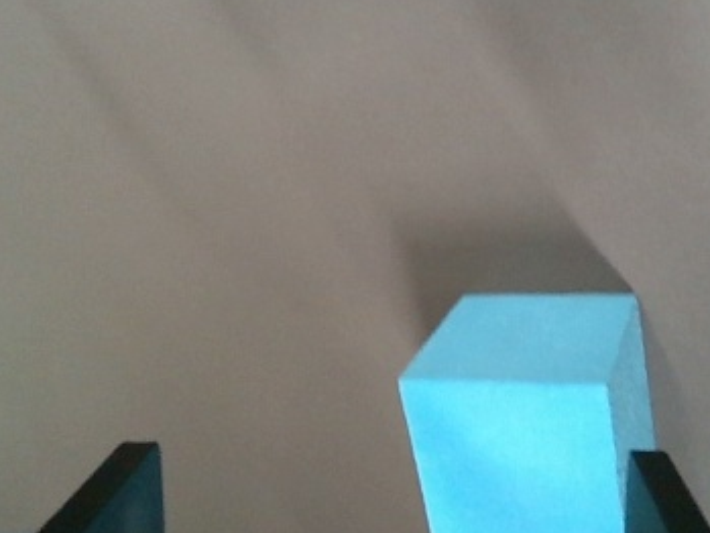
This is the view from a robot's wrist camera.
1. How far does the camera sit from pixel 444,253 in centimetres? Use a full sentence.
Pixel 444,253 lies at roughly 27.7 cm from the camera.
2. In this image, which is closer: pixel 66,525 or pixel 137,157? Use a full sentence.
In the depth comparison of pixel 66,525 and pixel 137,157, the closer one is pixel 66,525.
3. How far off is pixel 444,253 from pixel 597,420 in centimetres? Use a full sentence.
The Euclidean distance from pixel 597,420 to pixel 444,253 measures 8.9 cm.
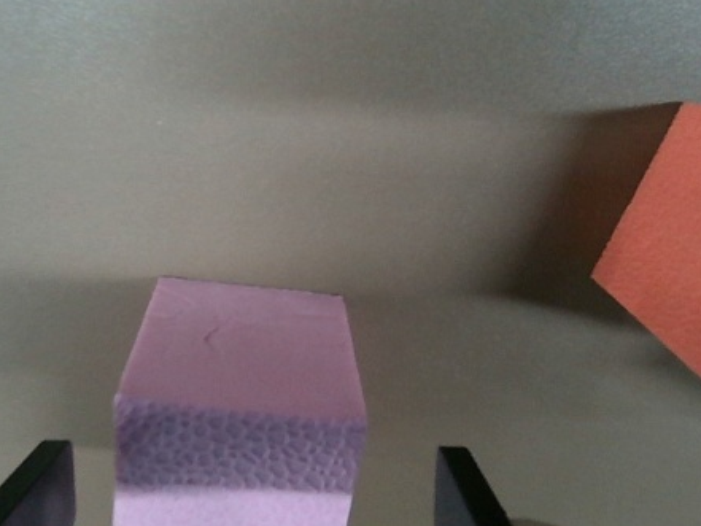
4. How far does the camera sit from pixel 547,401 in centimetres? Use a full sentence.
Pixel 547,401 lies at roughly 22.9 cm from the camera.
5. In this image, which is closer: pixel 263,19 or pixel 398,328? Use a full sentence.
In the depth comparison of pixel 263,19 and pixel 398,328, the closer one is pixel 263,19.
6. How far off is pixel 547,401 from pixel 61,145 in centimetres? Use a full sentence.
The Euclidean distance from pixel 61,145 to pixel 547,401 measures 18.5 cm.
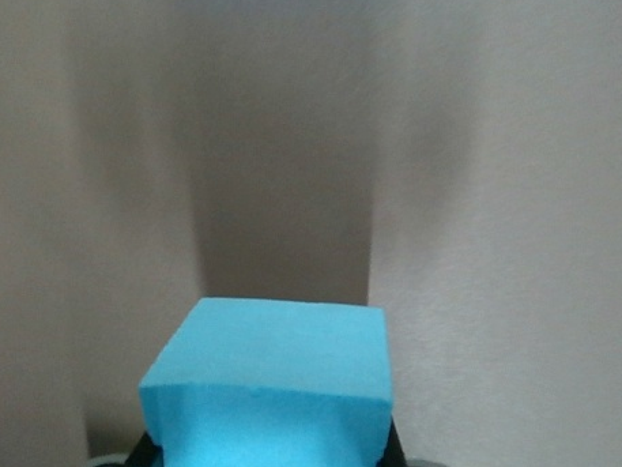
7. How far does the camera sit from pixel 45,274 in centimetres? Use a full sentence.
Pixel 45,274 lies at roughly 22.2 cm from the camera.
8. In this image, which is closer: pixel 306,365 or pixel 562,354? Use a full sentence.
In the depth comparison of pixel 306,365 and pixel 562,354, the closer one is pixel 306,365.
9. How far off is pixel 482,40 from pixel 331,422 in centimetres? Use a full sentence.
The Euclidean distance from pixel 331,422 to pixel 482,40 measures 13.6 cm.
